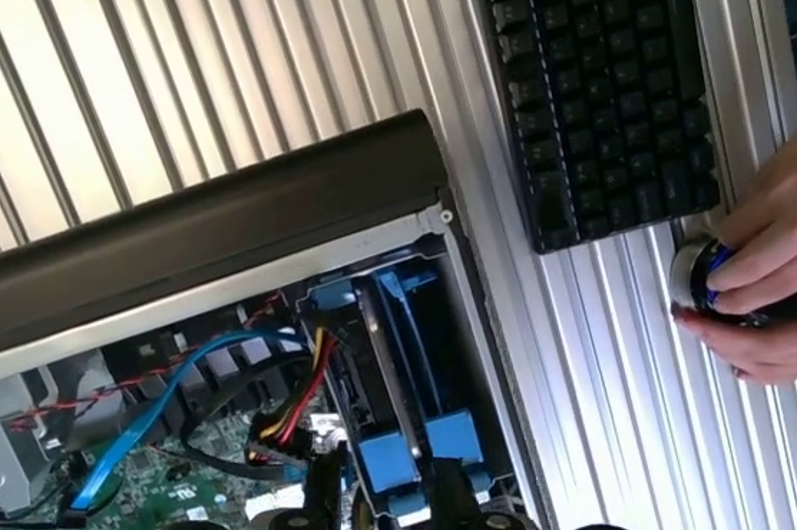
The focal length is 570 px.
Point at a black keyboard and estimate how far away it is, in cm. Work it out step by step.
Pixel: (599, 72)
Opposite edges: (503, 84), (697, 47)
Apparent size = √((697 - 503)² + (84 - 47)²) = 197 px
Physical size ≈ 11.9 cm
Depth = focal length · physical size / apparent size = 570 · 11.9 / 197 = 34.4 cm
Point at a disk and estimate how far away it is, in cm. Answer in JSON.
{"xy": [397, 384], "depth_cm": 25.8}
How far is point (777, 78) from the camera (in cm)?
37.9
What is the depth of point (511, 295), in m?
0.41
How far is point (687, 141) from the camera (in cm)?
35.7
